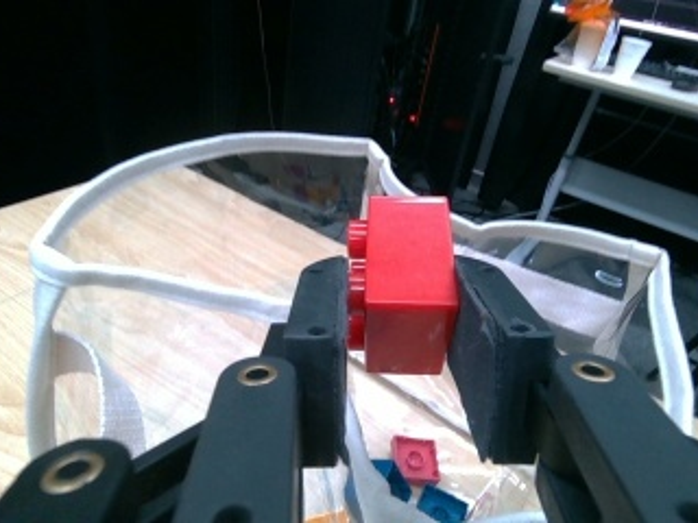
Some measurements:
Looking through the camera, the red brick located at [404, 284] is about 9.8 cm away.
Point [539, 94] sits 173.1 cm from the camera.
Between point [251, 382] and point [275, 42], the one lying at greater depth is point [275, 42].
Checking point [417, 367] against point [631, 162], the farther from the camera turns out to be point [631, 162].
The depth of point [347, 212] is 31.0 cm.
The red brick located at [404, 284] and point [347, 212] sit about 21.5 cm from each other.
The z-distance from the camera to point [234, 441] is 5.6 cm.
